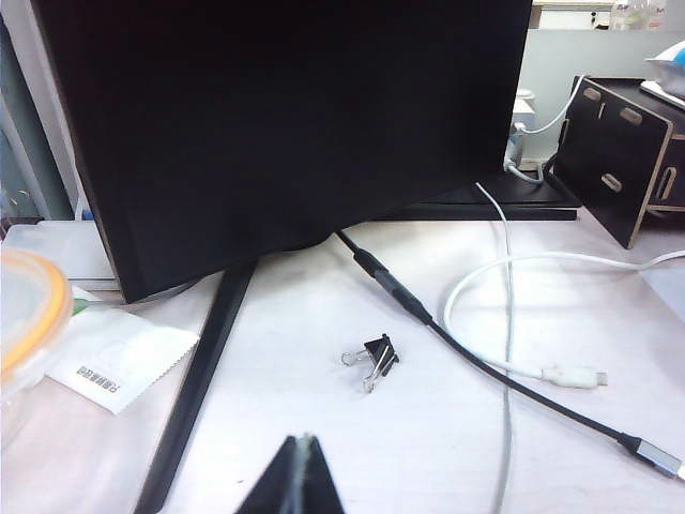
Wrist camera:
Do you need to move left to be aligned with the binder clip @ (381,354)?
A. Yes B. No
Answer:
B. No
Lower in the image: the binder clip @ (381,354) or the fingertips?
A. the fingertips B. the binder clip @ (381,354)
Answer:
A. the fingertips
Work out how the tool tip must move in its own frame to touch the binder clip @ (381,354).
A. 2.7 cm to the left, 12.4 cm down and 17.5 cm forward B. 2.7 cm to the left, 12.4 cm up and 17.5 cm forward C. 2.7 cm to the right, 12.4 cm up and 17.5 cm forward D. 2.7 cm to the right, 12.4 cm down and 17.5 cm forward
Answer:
D. 2.7 cm to the right, 12.4 cm down and 17.5 cm forward
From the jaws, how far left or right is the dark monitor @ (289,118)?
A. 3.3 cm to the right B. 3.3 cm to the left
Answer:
B. 3.3 cm to the left
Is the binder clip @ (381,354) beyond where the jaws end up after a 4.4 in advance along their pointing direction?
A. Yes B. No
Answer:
A. Yes
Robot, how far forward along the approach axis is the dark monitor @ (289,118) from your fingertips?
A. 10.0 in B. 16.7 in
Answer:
A. 10.0 in
